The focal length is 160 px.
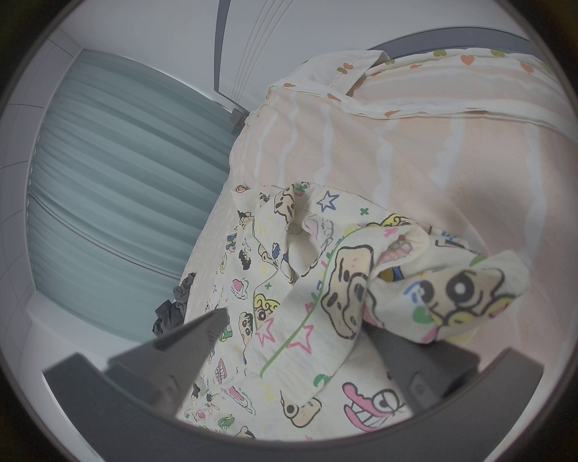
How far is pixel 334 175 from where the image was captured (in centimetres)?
16.0

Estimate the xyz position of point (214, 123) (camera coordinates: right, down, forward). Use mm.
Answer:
(-692, -1004, 1182)

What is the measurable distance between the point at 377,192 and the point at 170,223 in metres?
1.68

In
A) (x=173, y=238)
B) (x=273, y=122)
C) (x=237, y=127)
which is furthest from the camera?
(x=173, y=238)

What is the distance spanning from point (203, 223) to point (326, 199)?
1564 millimetres

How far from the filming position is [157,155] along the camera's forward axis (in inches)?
40.25

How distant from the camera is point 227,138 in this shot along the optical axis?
129.7 cm

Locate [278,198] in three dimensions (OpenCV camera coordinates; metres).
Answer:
(-0.012, -0.037, 0.173)

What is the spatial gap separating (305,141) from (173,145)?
58.89 inches

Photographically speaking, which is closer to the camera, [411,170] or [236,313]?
[411,170]

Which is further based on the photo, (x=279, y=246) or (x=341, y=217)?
(x=279, y=246)

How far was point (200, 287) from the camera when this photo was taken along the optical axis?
514 millimetres

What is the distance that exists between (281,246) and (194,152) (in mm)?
1529

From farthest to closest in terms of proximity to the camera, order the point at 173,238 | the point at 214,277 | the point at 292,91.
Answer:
the point at 173,238 → the point at 214,277 → the point at 292,91

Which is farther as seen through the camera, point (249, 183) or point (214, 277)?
point (214, 277)

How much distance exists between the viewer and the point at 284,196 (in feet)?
0.55

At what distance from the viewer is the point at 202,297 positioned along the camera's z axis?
0.45 m

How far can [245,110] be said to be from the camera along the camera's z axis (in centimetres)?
95.3

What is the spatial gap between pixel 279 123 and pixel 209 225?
87.6 cm

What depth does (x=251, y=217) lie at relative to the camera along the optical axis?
284 mm

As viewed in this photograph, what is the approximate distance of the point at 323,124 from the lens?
0.16 metres

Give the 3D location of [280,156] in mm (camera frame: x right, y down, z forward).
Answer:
(-13, -117, 230)

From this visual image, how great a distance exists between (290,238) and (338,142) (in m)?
0.12
